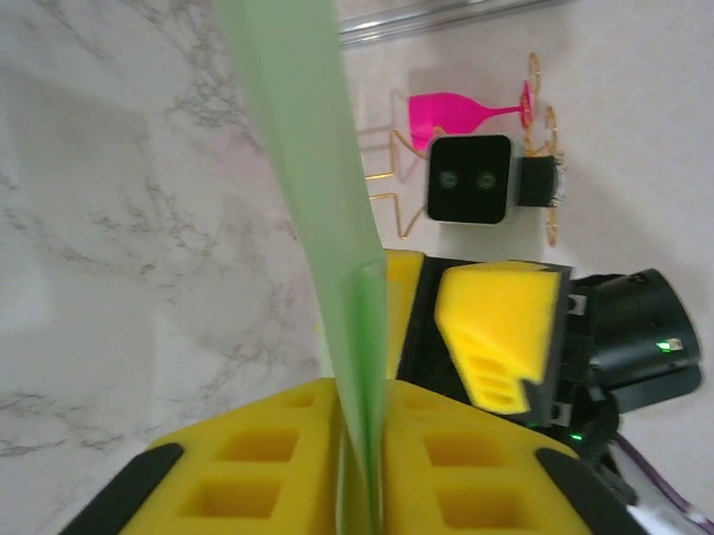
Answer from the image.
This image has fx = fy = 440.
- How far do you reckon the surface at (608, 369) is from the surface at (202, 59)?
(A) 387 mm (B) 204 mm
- (A)
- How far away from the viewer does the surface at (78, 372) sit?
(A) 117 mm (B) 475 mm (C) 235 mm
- (C)
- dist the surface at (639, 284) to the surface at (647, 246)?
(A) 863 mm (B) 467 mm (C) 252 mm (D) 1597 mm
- (B)
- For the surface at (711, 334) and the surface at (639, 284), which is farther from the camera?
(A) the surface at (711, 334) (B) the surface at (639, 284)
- (A)
